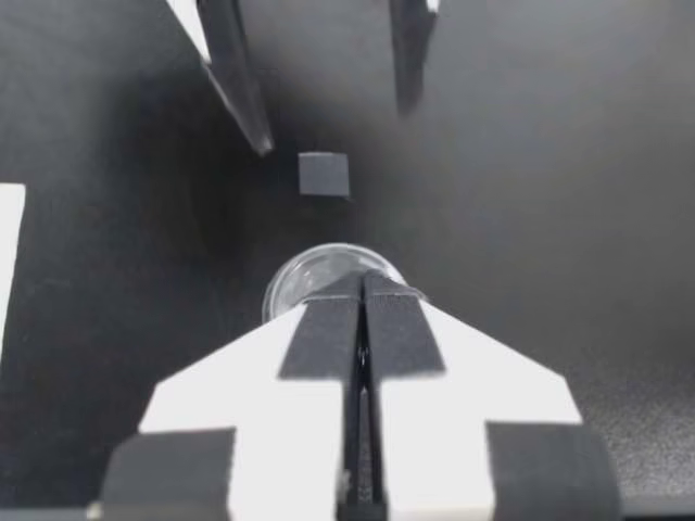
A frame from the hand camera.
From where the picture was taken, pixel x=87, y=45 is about 0.251 m away.
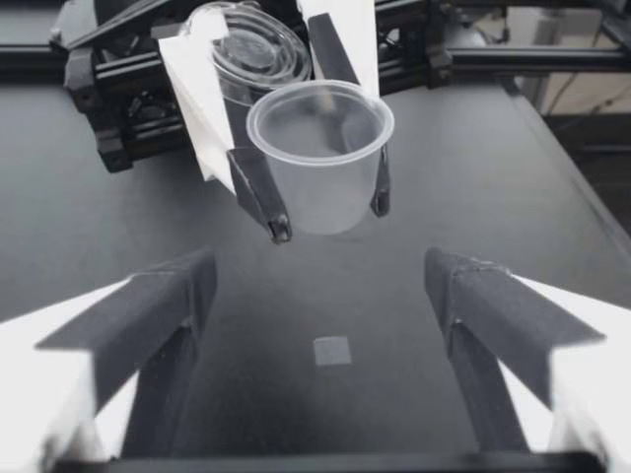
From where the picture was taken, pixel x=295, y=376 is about 0.314 m away.
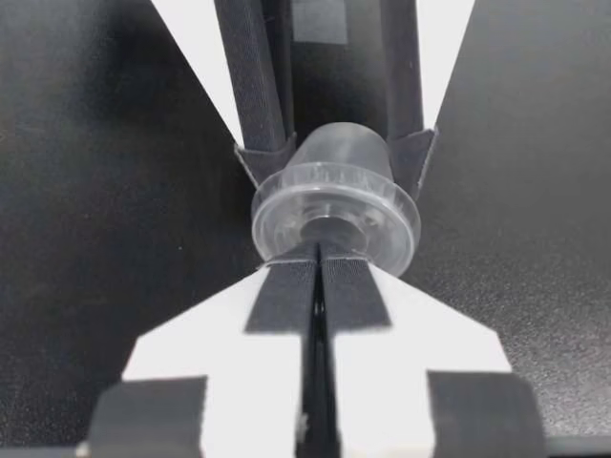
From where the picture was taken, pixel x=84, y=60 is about 0.180 m away.
